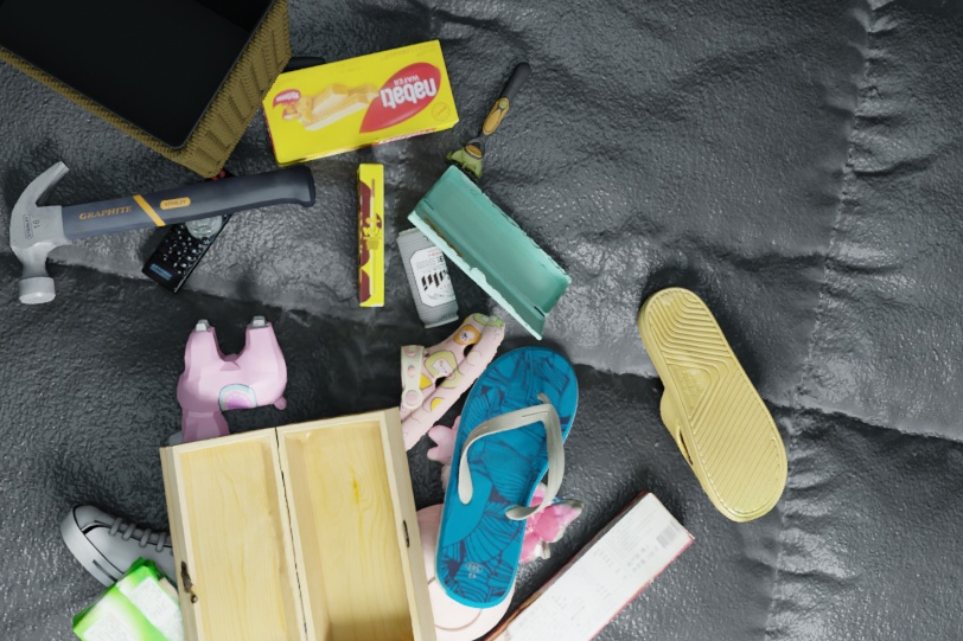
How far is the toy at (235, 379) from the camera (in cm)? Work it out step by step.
Edges: (204, 319), (204, 439)
Real span across the line of sight ≈ 12.5 cm
Span in the image = 439 - 319 = 120 px
Focal length ≈ 1090 px
Distance = focal length × real span / span in the image = 1090 × 12.5 / 120 = 113.5 cm
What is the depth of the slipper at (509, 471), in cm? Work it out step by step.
Edges: (532, 345), (477, 608)
Real span across the line of sight ≈ 27.8 cm
Span in the image = √((532 - 477)² + (608 - 345)²) = 269 px
Distance = focal length × real span / span in the image = 1090 × 27.8 / 269 = 112.6 cm
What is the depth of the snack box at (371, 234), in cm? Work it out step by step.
Edges: (371, 163), (371, 307)
Real span across the line of sight ≈ 15.3 cm
Span in the image = 307 - 163 = 144 px
Distance = focal length × real span / span in the image = 1090 × 15.3 / 144 = 115.8 cm
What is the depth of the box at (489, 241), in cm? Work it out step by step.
Edges: (429, 188), (552, 310)
Real span across the line of sight ≈ 18.2 cm
Span in the image = √((552 - 429)² + (310 - 188)²) = 173 px
Distance = focal length × real span / span in the image = 1090 × 18.2 / 173 = 114.7 cm
